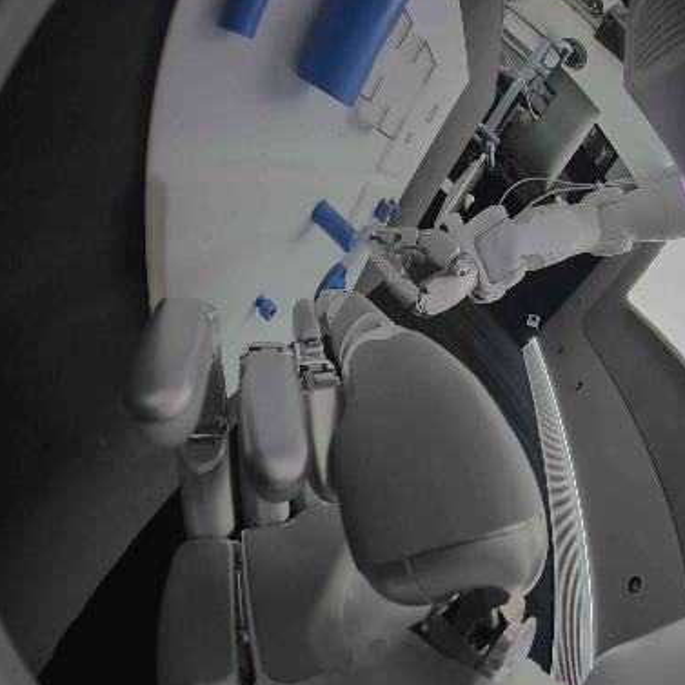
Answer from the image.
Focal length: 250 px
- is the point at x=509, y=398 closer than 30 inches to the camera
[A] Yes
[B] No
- B
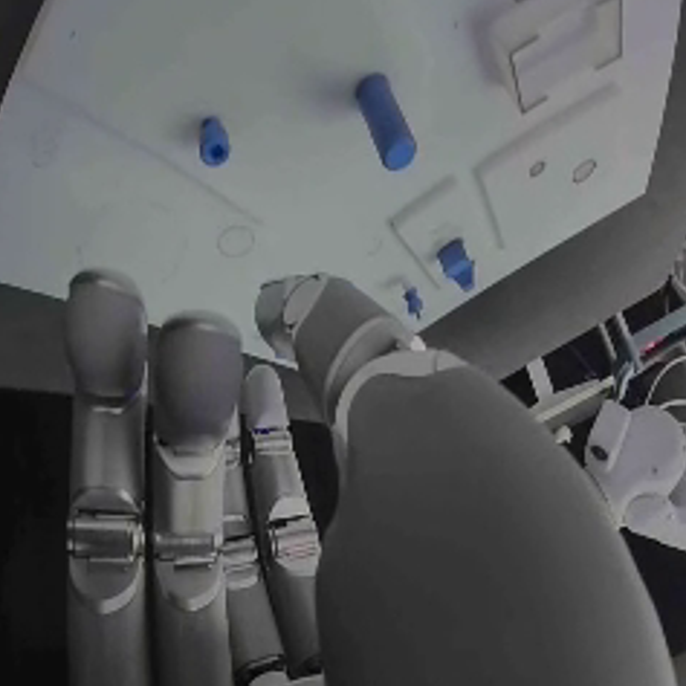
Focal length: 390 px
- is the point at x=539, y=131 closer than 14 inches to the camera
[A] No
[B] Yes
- B
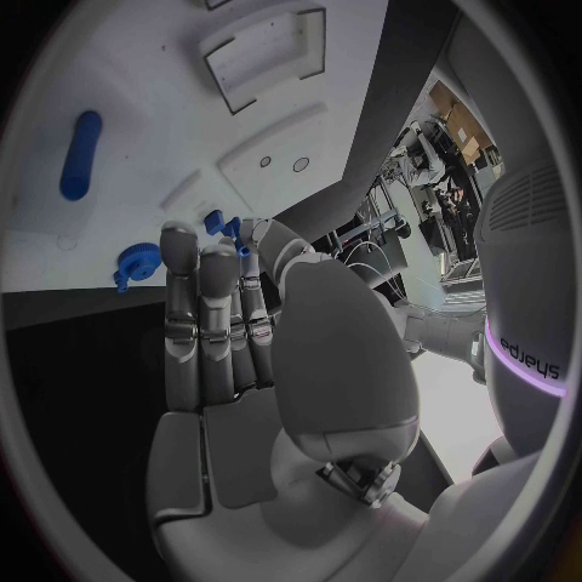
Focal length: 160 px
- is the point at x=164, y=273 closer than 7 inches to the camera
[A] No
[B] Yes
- A
